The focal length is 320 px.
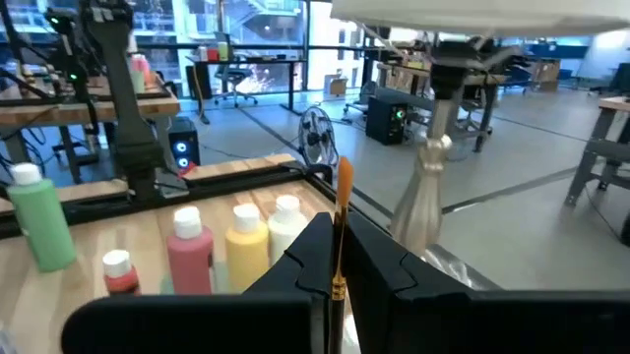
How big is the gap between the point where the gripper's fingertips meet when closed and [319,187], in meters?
0.65

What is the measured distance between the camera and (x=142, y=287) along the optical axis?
0.46 metres

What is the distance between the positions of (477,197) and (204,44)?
366.1 cm

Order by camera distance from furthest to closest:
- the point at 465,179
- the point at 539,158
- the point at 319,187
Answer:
the point at 539,158, the point at 465,179, the point at 319,187

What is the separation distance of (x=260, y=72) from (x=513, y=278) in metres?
4.33

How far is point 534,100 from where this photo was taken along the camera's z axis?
17.857 ft

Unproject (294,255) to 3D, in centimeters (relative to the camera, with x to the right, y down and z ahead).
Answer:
(-0.4, 1.8, 7.3)

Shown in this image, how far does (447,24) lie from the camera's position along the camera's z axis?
0.22 meters

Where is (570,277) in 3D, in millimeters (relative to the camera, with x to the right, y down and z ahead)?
(1439, 576, 1765)

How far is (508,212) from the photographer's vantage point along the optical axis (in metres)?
2.40

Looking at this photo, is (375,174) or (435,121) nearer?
(435,121)

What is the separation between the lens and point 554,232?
2172mm

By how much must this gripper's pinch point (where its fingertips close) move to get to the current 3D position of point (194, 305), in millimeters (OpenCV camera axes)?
(-23, -4, -75)

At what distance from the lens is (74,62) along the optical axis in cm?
150.0

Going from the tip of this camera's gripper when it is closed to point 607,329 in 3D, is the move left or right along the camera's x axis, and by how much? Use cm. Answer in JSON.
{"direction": "right", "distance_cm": 2.1}

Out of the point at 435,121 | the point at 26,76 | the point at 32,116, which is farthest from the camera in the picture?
the point at 26,76

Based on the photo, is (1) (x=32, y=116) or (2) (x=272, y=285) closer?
(2) (x=272, y=285)

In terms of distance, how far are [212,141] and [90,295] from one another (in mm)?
3254

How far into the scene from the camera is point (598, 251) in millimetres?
1990

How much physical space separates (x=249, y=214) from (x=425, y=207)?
201 millimetres

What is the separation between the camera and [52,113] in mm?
1318

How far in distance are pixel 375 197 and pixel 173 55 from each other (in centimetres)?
376.9

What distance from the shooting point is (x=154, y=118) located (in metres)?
1.53

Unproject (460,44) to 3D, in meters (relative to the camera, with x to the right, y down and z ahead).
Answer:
(0.137, -0.122, 0.296)

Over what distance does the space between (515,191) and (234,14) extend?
4.25 metres

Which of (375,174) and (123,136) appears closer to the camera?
(123,136)

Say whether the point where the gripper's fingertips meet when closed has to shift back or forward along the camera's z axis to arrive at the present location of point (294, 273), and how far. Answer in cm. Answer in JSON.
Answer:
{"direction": "back", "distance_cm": 4.5}
